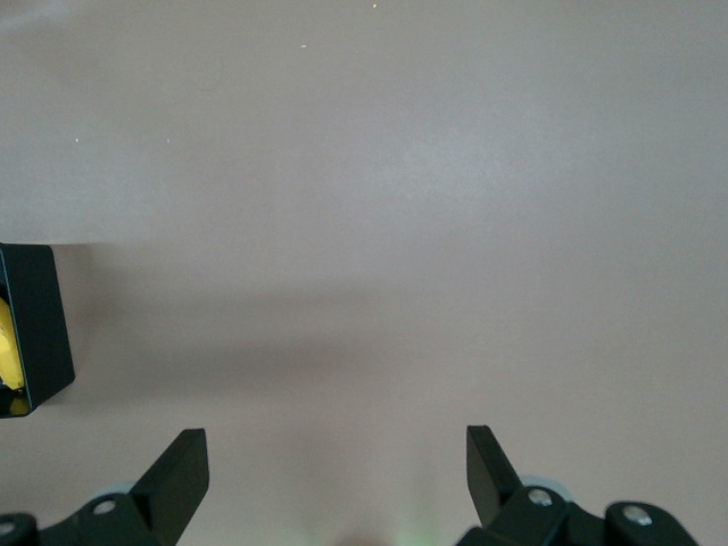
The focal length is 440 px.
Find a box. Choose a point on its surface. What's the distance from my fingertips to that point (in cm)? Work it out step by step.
Where the fingertips would meet: at (337, 435), depth ≈ 16.4 cm
Box: at (35, 330), depth ≈ 61.0 cm
Ahead = object depth - fingertip depth = 61.0 - 16.4 = 44.6 cm
Right of the fingertips ≈ -45.3 cm
Down from the fingertips ≈ 1.8 cm
Distance = √(ahead² + right² + down²) = √(44.6² + (-45.3)² + 1.8²) = 63.6 cm
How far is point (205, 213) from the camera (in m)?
0.660
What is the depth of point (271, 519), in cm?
72.0
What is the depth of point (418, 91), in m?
0.626
